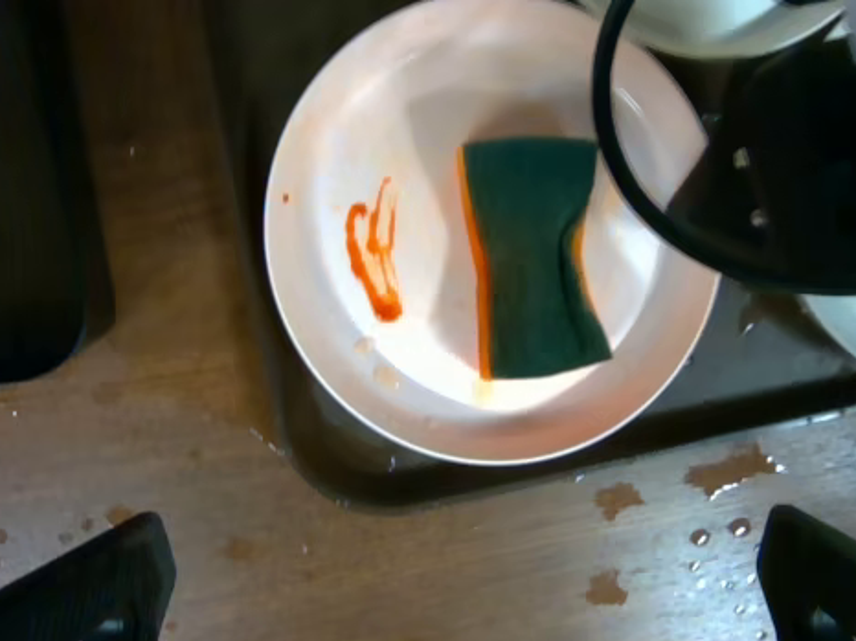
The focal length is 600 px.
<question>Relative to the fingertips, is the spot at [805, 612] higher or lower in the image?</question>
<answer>Lower.</answer>
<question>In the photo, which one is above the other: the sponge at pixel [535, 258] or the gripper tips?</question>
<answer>The sponge at pixel [535, 258].</answer>
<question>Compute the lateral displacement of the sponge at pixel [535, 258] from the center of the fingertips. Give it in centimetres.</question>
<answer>Right 2.6 centimeters.</answer>
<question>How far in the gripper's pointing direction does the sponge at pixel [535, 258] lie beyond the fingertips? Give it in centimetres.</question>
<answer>Around 14.5 centimeters.</answer>
